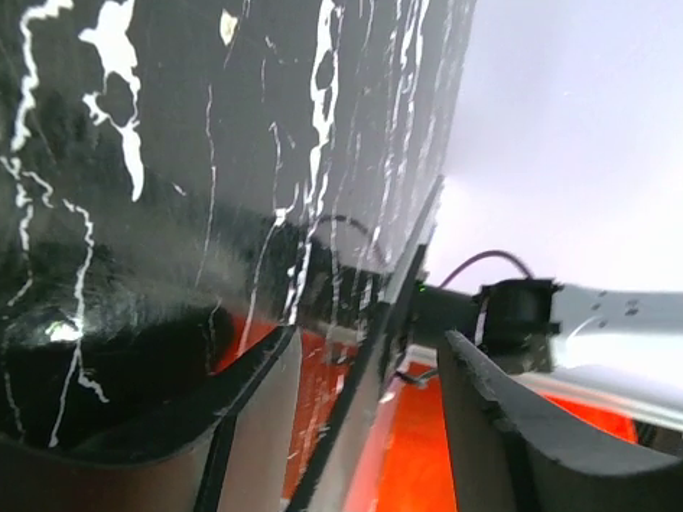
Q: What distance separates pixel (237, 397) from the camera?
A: around 0.097 m
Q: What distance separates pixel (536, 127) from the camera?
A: around 0.742 m
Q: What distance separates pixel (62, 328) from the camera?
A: around 0.075 m
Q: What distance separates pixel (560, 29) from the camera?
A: around 0.685 m
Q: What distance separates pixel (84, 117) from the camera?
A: around 0.070 m
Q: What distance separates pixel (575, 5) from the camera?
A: around 0.670 m
